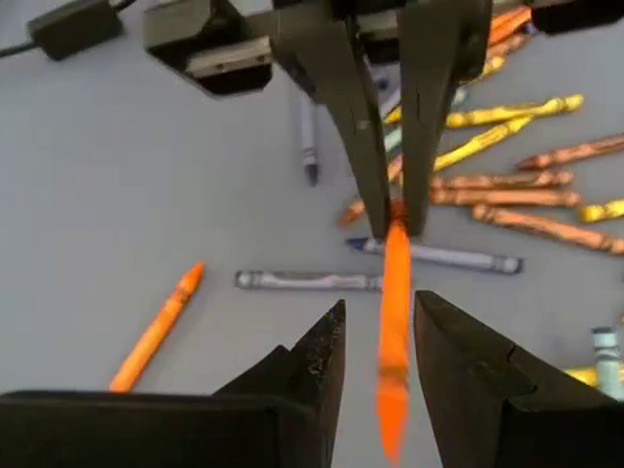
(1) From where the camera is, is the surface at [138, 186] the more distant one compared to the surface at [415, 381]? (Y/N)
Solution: Y.
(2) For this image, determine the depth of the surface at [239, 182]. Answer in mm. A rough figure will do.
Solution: 256
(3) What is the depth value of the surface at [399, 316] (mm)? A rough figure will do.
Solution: 137
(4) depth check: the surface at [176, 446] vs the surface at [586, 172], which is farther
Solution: surface at [586, 172]
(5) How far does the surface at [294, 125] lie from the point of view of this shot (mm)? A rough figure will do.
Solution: 271
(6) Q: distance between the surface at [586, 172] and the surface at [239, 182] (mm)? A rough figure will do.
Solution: 204
